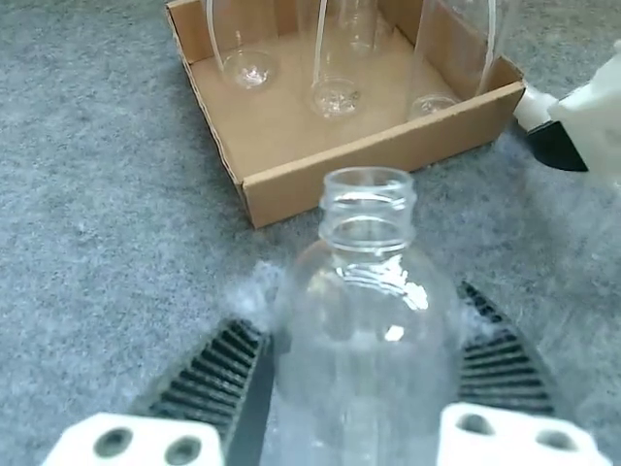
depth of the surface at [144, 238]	23.0cm
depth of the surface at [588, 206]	22.8cm
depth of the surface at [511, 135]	25.5cm
